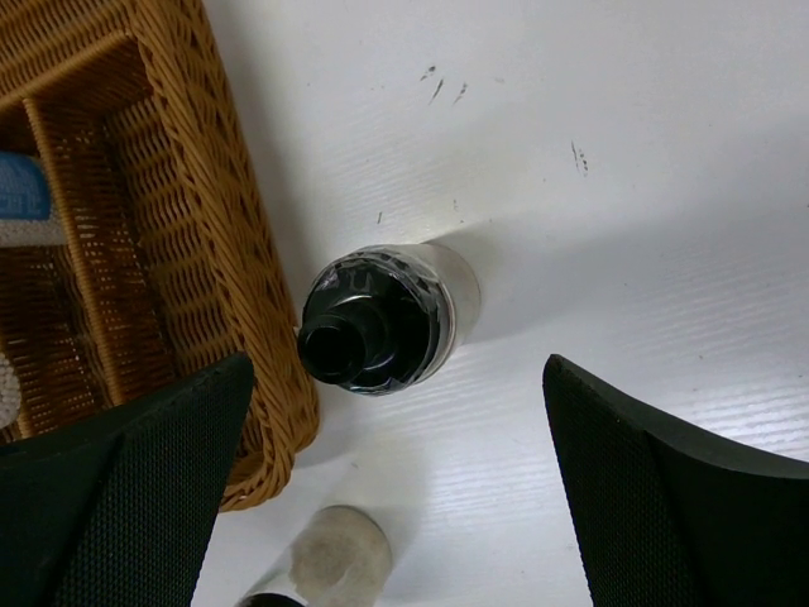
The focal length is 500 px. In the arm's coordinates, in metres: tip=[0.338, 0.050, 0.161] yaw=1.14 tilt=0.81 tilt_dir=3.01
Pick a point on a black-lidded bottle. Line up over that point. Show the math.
Black-lidded bottle: pixel (388, 310)
Where the gripper would land: (438, 336)
Gap right in the picture ≈ -0.016 m
Gap up in the picture ≈ 0.011 m
Picture right, in the arm's axes = (cos(yaw), sin(yaw)) = (cos(1.14), sin(1.14)) = (0.418, 0.909)
Picture up, in the arm's axes = (-sin(yaw), cos(yaw)) = (-0.909, 0.418)
Move = gap right × picture right + gap up × picture up = -0.016 × (0.418, 0.909) + 0.011 × (-0.909, 0.418) = (-0.017, -0.010) m
Goal = tip + move = (0.338, 0.050) + (-0.017, -0.010) = (0.321, 0.040) m
Length of the move = √((-0.017)² + (-0.010)²) = 0.01972 m
Lined up to begin with (within 0.02 m)? 0.01972 < 0.02, so yes
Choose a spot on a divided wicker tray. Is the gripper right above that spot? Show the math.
Divided wicker tray: pixel (164, 283)
Where the gripper would land: (438, 336)
Gap right in the picture ≈ -0.216 m
Gap up in the picture ≈ 0.011 m
Picture right, in the arm's axes = (cos(yaw), sin(yaw)) = (cos(1.14), sin(1.14)) = (0.418, 0.909)
Picture up, in the arm's axes = (-sin(yaw), cos(yaw)) = (-0.909, 0.418)
Move = gap right × picture right + gap up × picture up = -0.216 × (0.418, 0.909) + 0.011 × (-0.909, 0.418) = (-0.100, -0.192) m
Goal = tip + move = (0.338, 0.050) + (-0.100, -0.192) = (0.238, -0.142) m
Length of the move = √((-0.100)² + (-0.192)²) = 0.216 m
Lined up (within 0.02 m)? 0.216 ≥ 0.02, so no
